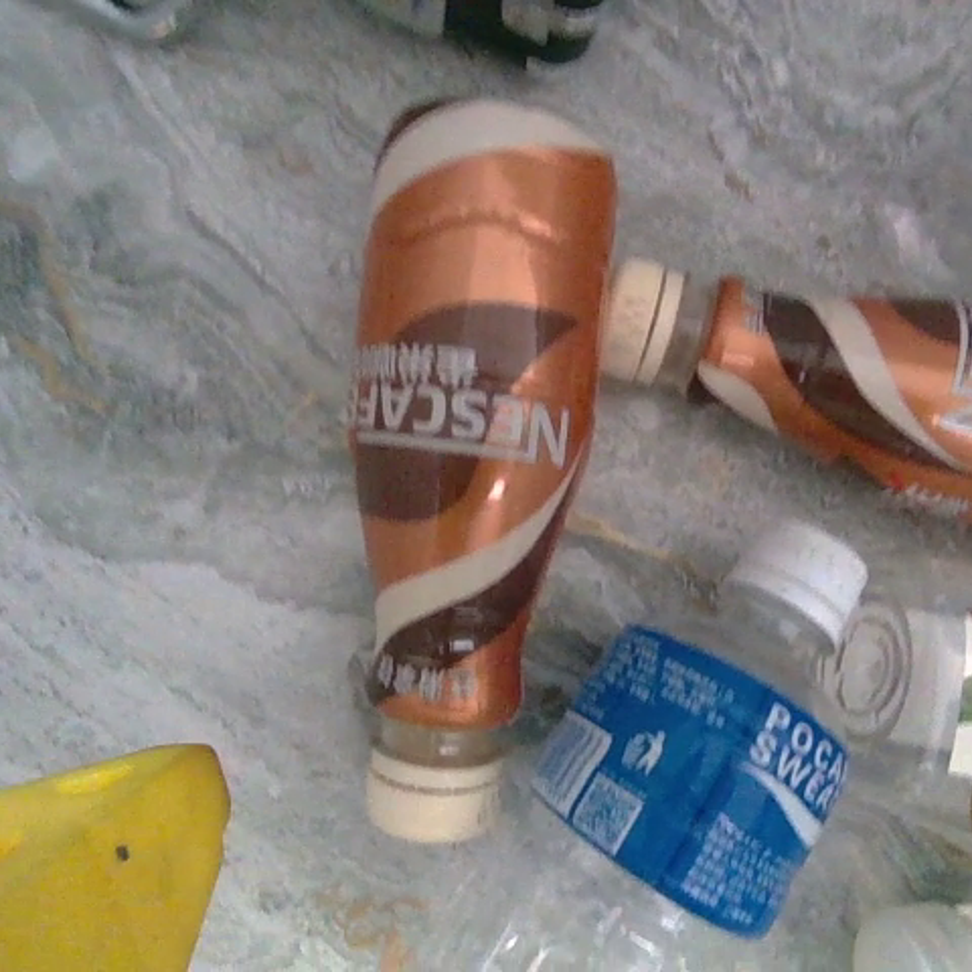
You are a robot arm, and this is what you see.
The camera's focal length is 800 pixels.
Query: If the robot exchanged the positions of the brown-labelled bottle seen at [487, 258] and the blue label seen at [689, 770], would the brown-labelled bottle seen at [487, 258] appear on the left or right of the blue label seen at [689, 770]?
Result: right
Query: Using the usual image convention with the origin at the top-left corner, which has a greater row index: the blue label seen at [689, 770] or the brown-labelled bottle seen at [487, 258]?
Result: the blue label
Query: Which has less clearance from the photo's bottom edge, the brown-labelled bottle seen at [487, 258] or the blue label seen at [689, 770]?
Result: the blue label
